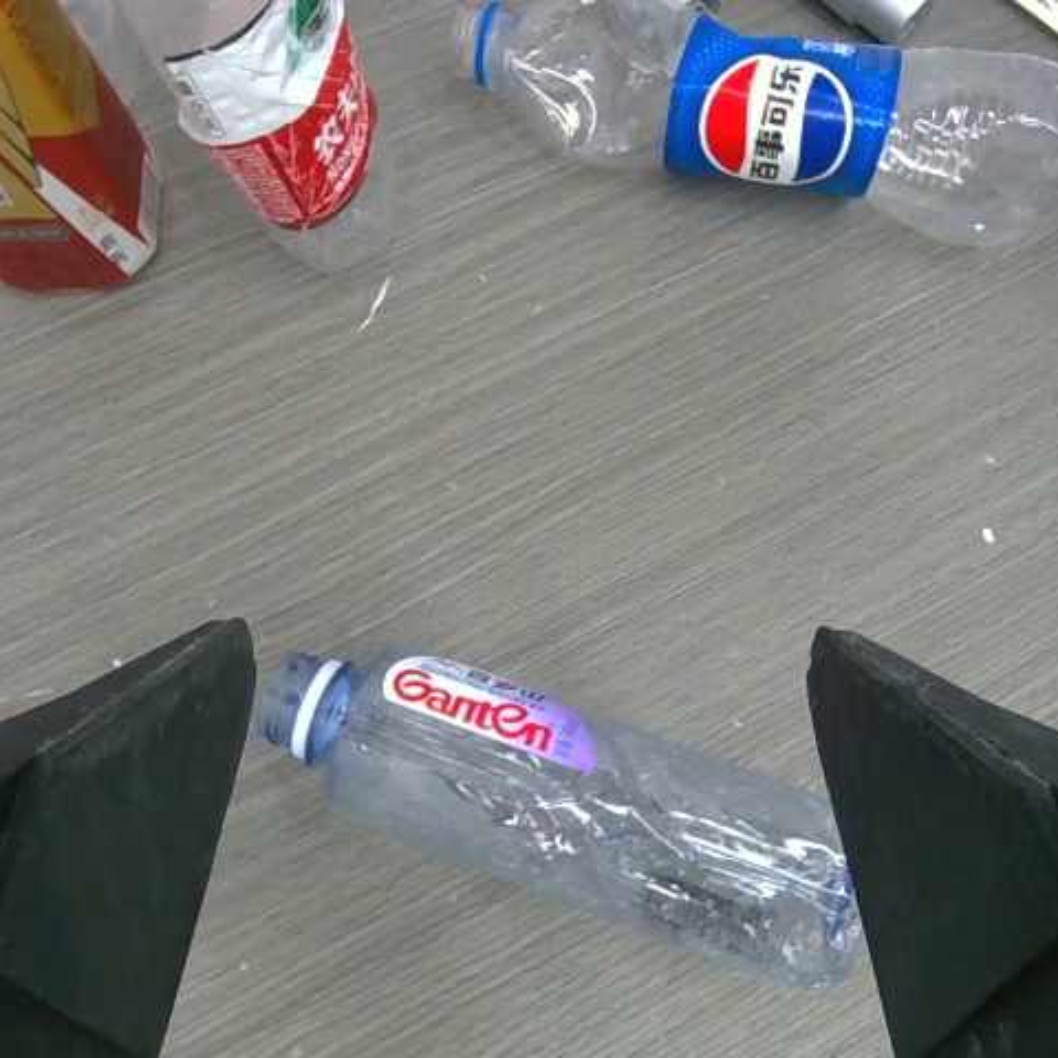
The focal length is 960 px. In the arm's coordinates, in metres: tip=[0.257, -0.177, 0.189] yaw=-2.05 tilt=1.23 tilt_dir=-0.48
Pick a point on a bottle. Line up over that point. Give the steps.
Bottle: at (514, 783)
Going straight down, the gripper lands at: (526, 750)
Error right in the image ≈ -0.003 m
Error up in the image ≈ -0.009 m
Image right, in the arm's axes = (cos(yaw), sin(yaw)) = (cos(-2.05), sin(-2.05)) = (-0.461, -0.887)
Image up, in the arm's axes = (-sin(yaw), cos(yaw)) = (0.887, -0.461)
Move = error right * image right + error up * image up = -0.003 * (-0.461, -0.887) + (-0.009) * (0.887, -0.461) = (-0.007, 0.007) m
Goal = tip + move = (0.257, -0.177) + (-0.007, 0.007) = (0.250, -0.170) m
Distance to move = sqrt((-0.007)^2 + 0.007^2) = 0.010 m
Lined up to begin with (within 0.02 m)? 0.010 < 0.02, so yes
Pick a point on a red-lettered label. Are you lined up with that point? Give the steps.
Red-lettered label: at (300, 166)
Going straight down, the gripper lands at: (526, 750)
Error right in the image ≈ -0.072 m
Error up in the image ≈ 0.175 m
Image right, in the arm's axes = (cos(yaw), sin(yaw)) = (cos(-2.05), sin(-2.05)) = (-0.461, -0.887)
Image up, in the arm's axes = (-sin(yaw), cos(yaw)) = (0.887, -0.461)
Move = error right * image right + error up * image up = -0.072 * (-0.461, -0.887) + 0.175 * (0.887, -0.461) = (0.188, -0.017) m
Goal = tip + move = (0.257, -0.177) + (0.188, -0.017) = (0.445, -0.194) m
Distance to move = sqrt(0.188^2 + (-0.017)^2) = 0.189 m
Lined up (within 0.02 m)? 0.189 >= 0.02, so no
